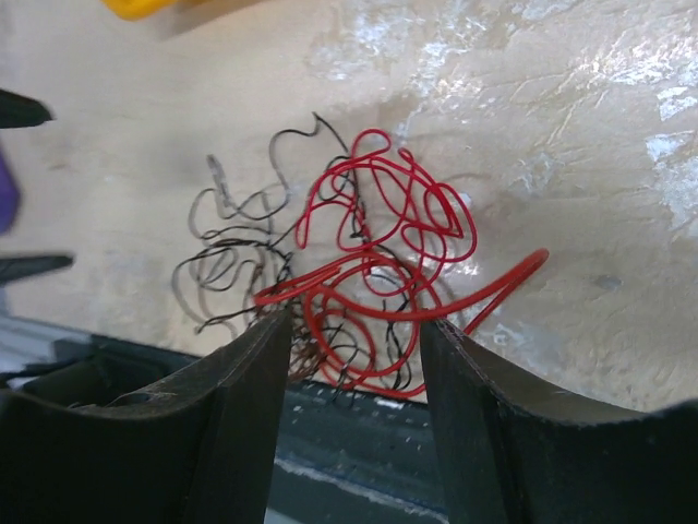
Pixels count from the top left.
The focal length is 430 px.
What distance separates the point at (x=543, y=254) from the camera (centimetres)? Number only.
18
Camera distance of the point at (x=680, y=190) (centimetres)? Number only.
15
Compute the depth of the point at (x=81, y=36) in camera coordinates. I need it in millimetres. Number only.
325
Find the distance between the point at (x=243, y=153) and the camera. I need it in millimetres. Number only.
263
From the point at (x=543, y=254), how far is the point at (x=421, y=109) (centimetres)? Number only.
9
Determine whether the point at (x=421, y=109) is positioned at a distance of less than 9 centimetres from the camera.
No.
